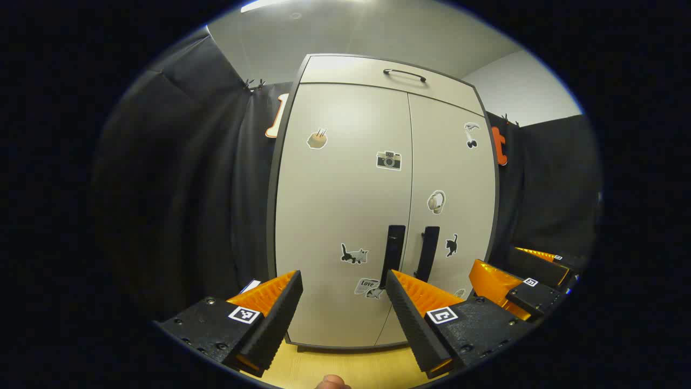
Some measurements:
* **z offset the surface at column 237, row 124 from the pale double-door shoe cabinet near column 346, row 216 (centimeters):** 39.2
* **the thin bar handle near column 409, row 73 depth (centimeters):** 30.2
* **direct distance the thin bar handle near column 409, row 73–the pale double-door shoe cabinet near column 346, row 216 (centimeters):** 41.7
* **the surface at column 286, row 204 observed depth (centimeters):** 30.4
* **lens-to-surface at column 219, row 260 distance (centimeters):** 60.9
